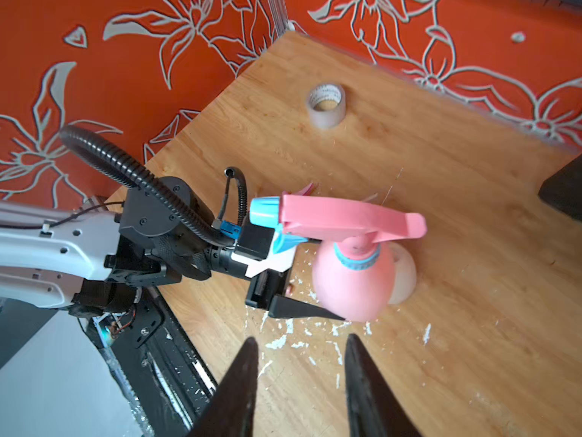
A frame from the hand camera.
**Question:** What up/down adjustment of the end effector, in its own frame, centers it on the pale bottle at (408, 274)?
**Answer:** You'd move 15.0 cm down.

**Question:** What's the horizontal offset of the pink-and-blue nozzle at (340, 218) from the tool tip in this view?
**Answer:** 1.9 cm to the right, roughly.

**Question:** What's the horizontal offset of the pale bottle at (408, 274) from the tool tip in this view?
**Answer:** 14.4 cm to the right, roughly.

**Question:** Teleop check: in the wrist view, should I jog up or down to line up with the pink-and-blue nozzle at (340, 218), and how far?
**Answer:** Approximately 1.9 cm up.

